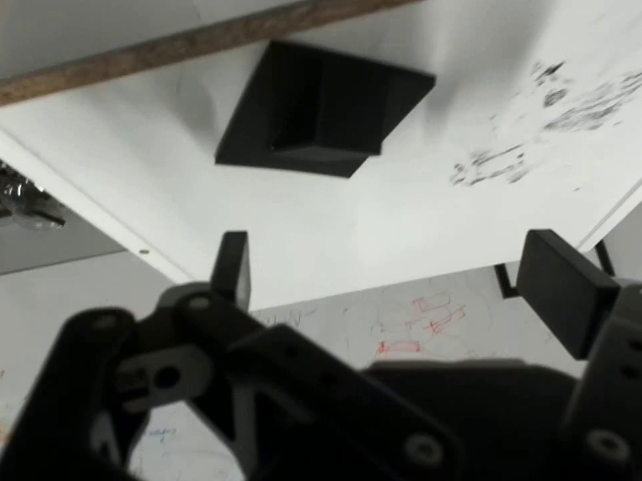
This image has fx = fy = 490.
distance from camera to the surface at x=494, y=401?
89 millimetres

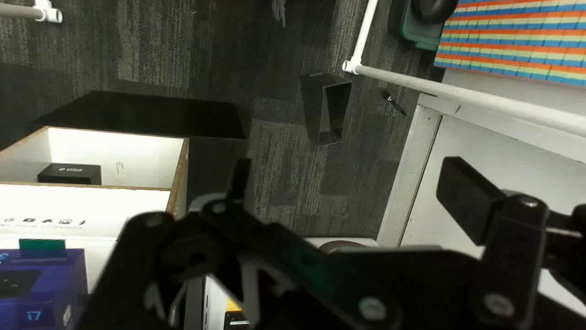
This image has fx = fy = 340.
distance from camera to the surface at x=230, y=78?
1492 millimetres

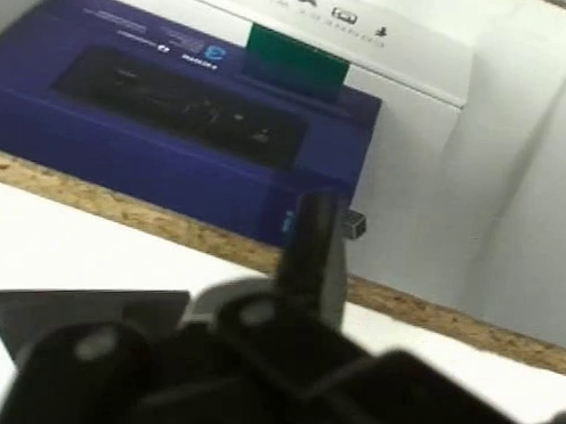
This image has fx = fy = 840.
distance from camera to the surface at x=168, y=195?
399 millimetres

